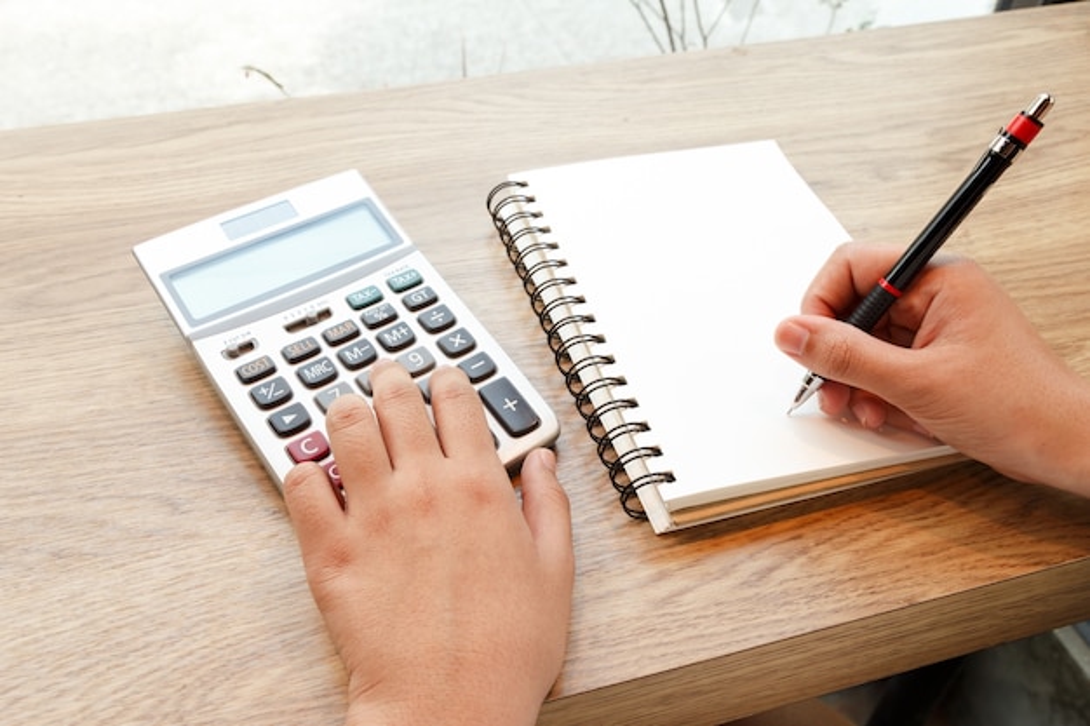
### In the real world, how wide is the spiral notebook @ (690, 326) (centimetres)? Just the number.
13.3

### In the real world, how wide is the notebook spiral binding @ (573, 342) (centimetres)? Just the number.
2.0

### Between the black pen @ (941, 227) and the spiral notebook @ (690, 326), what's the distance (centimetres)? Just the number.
10.9

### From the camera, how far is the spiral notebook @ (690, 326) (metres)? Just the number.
0.648

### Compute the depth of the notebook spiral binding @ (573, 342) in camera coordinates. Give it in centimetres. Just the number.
64.0

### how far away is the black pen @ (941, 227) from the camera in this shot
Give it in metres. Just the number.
0.612

